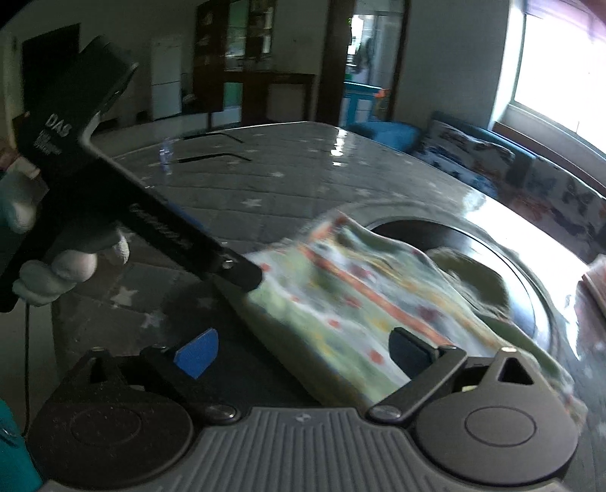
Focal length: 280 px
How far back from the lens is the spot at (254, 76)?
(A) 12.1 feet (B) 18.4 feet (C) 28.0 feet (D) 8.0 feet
D
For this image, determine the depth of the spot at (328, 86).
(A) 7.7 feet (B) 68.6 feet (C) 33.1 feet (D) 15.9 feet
A
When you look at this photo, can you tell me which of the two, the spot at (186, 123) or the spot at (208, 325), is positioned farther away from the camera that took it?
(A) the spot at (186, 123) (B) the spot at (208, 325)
A
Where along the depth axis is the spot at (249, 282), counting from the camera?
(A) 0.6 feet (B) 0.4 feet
A
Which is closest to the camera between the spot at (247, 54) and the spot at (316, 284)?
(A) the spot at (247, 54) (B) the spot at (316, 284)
B
